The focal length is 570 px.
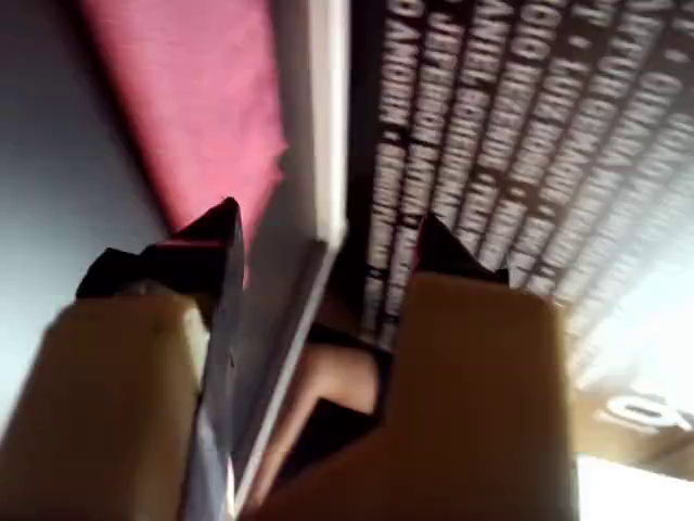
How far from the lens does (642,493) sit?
1406 millimetres

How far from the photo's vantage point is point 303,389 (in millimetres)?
967

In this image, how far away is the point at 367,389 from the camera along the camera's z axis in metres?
1.030

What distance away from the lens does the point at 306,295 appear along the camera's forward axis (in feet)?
2.572
